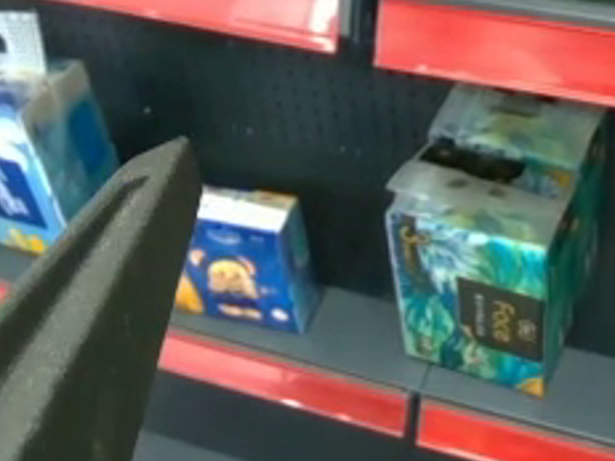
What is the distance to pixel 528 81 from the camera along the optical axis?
1.525ft

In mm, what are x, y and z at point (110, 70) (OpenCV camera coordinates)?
(-208, -178, 1034)

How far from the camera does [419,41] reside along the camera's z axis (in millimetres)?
487

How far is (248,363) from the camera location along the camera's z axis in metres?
0.807

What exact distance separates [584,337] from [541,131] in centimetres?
20.6

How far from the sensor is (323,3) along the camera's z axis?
505 mm

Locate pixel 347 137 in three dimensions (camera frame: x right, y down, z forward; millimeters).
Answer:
(48, -98, 934)

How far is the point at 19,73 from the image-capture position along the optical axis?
82.5 centimetres

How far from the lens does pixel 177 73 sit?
0.988 meters

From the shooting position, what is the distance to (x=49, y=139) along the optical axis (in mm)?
824

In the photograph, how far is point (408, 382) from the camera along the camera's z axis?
2.504 ft

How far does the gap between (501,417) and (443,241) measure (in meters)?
0.174

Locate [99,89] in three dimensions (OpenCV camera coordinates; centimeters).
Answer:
(-22.5, -16.1, 106.5)

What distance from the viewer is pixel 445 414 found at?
0.742 meters

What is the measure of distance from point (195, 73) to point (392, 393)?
41.9 cm

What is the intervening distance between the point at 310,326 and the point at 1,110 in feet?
1.044

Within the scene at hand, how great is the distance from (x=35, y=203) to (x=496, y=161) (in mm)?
429

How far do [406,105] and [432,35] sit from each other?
0.396m
